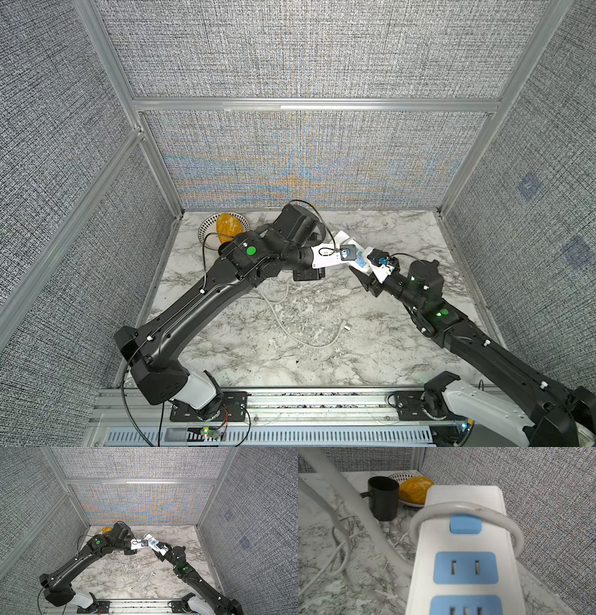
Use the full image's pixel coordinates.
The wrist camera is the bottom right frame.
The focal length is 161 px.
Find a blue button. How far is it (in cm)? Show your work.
Pixel: (464, 525)
Edges: (449, 524), (481, 524)
Apparent span = 481 - 449 = 32 px
Real span ~ 2.0 cm
Distance from the camera = focal length * real span / apparent span = 161 * 2.0 / 32 = 10.1 cm
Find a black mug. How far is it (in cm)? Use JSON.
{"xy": [383, 498], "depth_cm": 47.0}
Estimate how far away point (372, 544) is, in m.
0.424
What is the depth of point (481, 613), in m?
0.079
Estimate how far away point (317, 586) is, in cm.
31.3
